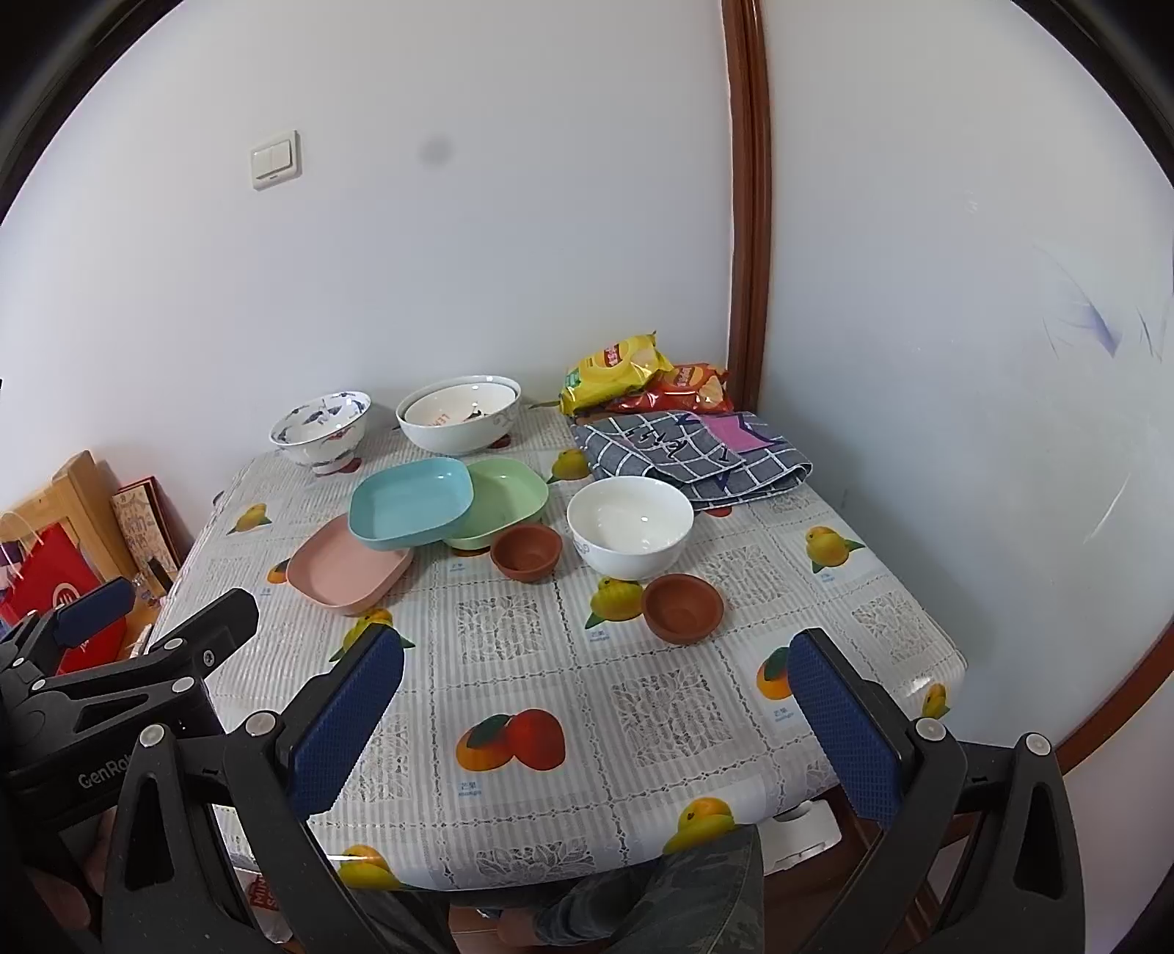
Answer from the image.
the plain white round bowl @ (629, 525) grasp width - 11.7 cm
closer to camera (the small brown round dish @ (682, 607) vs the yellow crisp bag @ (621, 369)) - The small brown round dish
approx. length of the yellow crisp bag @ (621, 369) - 16.9 cm
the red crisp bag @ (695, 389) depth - 67.2 cm
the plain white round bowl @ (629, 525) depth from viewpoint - 48.1 cm
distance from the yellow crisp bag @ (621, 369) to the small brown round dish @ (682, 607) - 41.1 cm
